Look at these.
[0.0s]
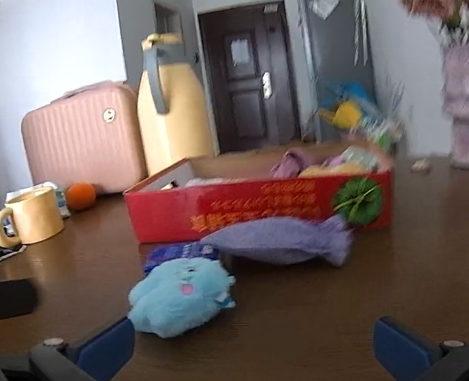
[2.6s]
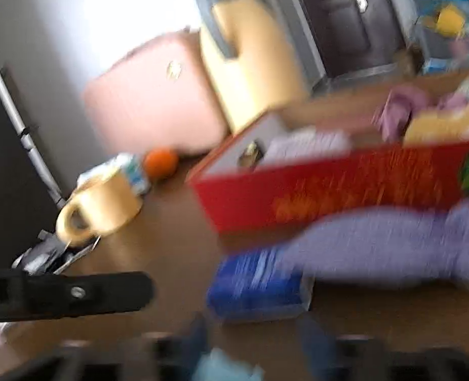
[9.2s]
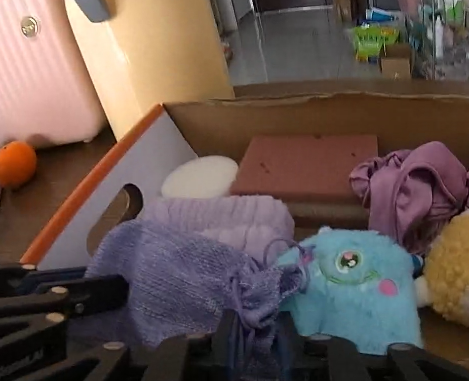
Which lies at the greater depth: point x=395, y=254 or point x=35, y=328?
point x=395, y=254
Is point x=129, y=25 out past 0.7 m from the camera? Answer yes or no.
no
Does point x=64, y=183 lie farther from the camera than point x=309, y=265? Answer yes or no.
yes
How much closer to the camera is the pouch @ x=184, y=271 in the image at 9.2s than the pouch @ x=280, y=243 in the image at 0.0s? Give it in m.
0.16
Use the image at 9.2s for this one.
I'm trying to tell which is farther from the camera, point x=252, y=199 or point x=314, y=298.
point x=252, y=199
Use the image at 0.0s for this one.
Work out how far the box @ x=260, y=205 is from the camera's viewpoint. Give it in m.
0.43
